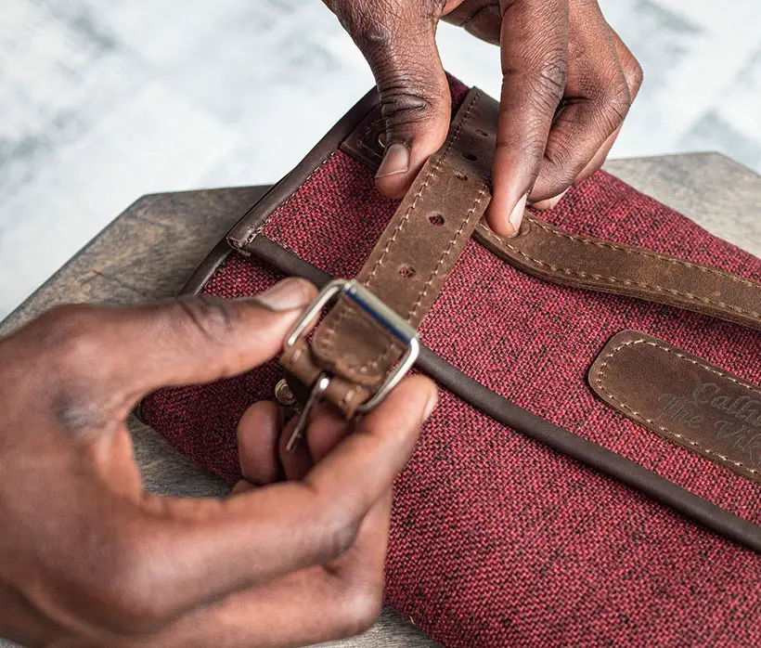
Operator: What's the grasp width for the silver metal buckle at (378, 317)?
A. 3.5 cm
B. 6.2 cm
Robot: A.
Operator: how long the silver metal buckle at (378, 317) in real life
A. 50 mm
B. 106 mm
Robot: A.
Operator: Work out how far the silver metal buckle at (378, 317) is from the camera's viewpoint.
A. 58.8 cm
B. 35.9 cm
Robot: B.
